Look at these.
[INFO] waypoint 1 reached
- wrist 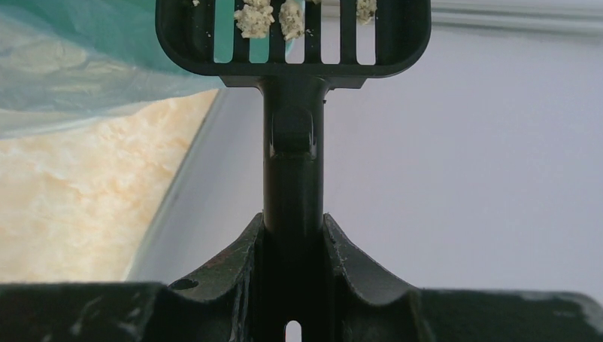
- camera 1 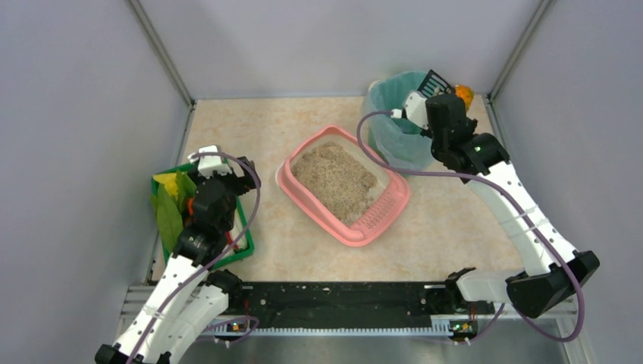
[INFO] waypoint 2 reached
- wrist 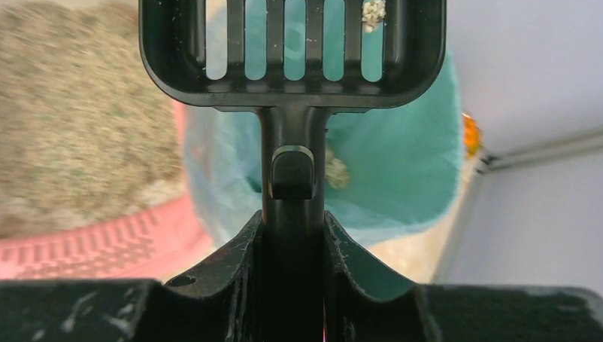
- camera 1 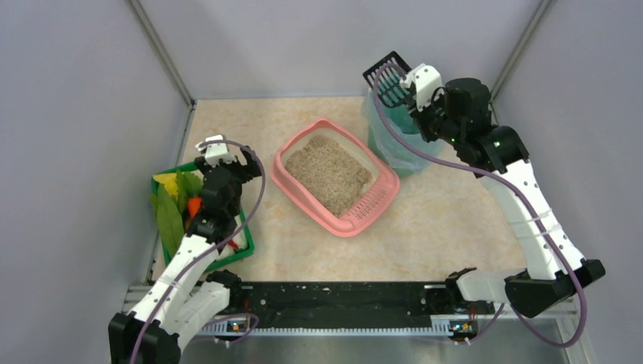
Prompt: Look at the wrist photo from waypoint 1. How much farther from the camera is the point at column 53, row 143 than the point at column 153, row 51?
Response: 0.207 m.

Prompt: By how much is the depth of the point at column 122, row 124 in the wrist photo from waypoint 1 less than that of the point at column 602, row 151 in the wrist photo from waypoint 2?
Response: 0.099 m.

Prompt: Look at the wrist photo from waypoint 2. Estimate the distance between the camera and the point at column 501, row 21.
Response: 0.455 m.

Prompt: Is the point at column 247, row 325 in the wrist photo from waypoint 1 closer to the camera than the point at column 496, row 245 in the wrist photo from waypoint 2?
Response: Yes.

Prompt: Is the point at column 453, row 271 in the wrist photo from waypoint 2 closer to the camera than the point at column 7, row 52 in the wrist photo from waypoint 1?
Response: No.

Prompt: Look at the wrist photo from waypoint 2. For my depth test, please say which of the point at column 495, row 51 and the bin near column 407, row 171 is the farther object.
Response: The point at column 495, row 51.

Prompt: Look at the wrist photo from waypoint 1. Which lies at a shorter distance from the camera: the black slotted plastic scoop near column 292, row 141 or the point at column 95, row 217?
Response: The black slotted plastic scoop near column 292, row 141.

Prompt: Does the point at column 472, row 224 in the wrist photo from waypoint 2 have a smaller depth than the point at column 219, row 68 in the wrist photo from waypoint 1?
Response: No.

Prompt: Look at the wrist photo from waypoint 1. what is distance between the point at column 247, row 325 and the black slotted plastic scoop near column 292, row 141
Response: 0.062 m.

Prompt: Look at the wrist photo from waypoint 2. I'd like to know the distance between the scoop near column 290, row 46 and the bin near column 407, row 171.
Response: 0.252 m.

